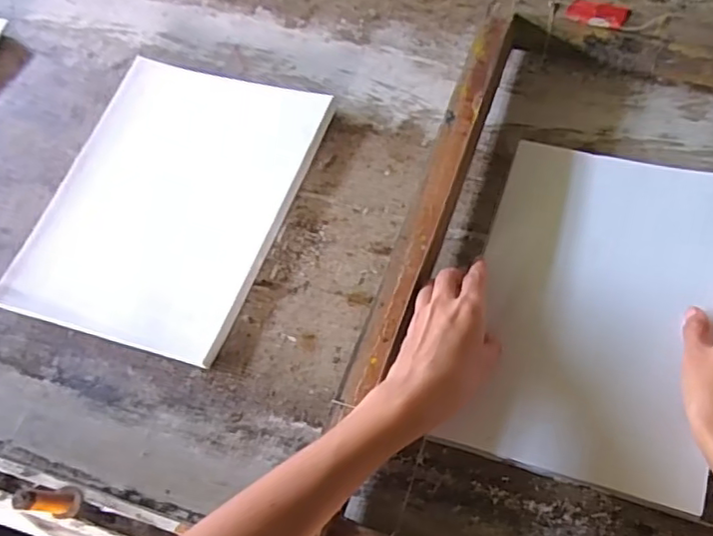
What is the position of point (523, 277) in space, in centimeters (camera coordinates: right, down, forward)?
(13.6, 0.9, 46.7)

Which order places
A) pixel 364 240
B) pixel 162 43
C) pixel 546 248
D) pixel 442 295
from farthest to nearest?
pixel 162 43
pixel 364 240
pixel 546 248
pixel 442 295

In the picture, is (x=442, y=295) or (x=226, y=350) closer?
(x=442, y=295)

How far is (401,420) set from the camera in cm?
34.4

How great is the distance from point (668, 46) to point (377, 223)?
290 mm

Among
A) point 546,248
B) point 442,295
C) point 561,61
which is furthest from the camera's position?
point 561,61

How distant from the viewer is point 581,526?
1.250 ft

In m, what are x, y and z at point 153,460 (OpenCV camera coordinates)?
(-0.151, 0.149, 0.466)

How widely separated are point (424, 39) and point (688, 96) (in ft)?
0.84

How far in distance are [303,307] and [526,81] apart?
0.30 m

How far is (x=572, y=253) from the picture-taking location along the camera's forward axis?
470 millimetres

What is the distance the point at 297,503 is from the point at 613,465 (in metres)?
0.22

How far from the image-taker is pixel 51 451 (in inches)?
19.18

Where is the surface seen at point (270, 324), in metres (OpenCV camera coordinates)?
(-0.067, 0.050, 0.503)

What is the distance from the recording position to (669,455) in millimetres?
375

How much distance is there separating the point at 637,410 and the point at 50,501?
405 millimetres

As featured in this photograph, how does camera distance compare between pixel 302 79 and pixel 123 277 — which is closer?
pixel 123 277

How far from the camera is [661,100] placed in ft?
1.77

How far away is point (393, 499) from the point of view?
41.1 centimetres

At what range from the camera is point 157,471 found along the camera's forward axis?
461 mm

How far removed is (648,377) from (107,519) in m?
0.40

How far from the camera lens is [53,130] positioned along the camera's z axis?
2.117 feet

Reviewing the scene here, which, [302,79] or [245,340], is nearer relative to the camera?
[245,340]
